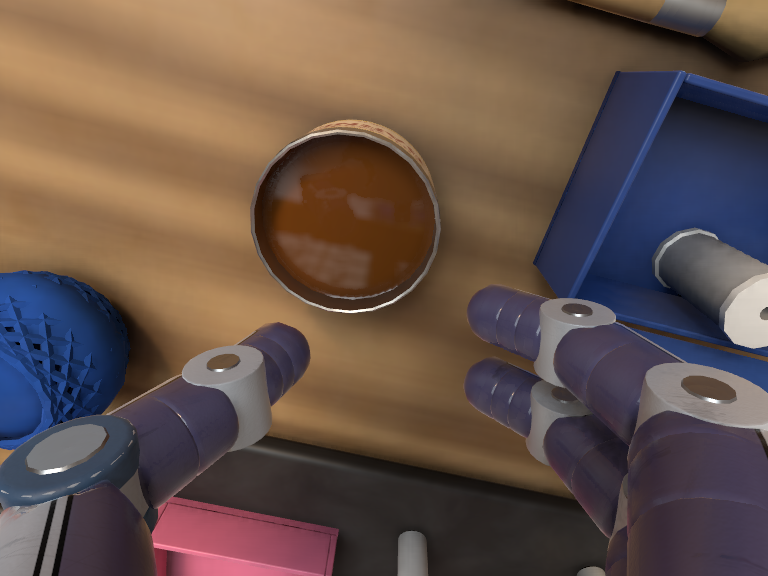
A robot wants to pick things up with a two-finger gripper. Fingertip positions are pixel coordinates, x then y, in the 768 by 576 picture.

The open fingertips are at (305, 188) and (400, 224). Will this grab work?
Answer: No

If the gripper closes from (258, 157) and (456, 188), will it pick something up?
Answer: Yes

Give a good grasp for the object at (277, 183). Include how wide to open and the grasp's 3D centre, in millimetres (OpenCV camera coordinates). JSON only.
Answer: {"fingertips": [[256, 166], [445, 244]], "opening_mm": 90, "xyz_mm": [-14, -36, 195]}

